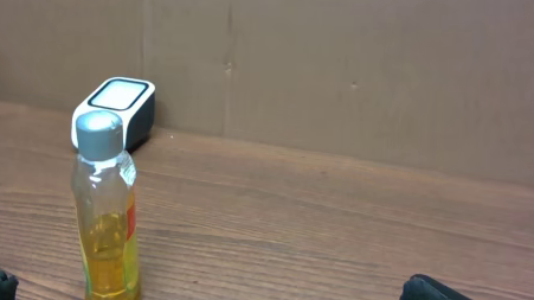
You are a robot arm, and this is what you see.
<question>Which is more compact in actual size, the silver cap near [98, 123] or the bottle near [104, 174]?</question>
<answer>silver cap</answer>
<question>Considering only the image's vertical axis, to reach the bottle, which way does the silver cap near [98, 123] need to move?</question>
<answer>down</answer>
